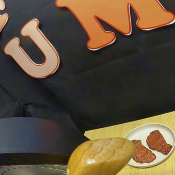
the white plate at column 149, row 129 distance to camera:
0.52 m
the wooden spoon at column 98, row 165 distance to camera:
0.07 m
the spot at column 58, row 106 distance to camera:
0.85 m
the spot at column 115, row 70 distance to camera:
0.60 m
the spot at column 147, row 133 distance to camera:
0.51 m
the spot at column 15, row 69 distance to camera:
0.78 m
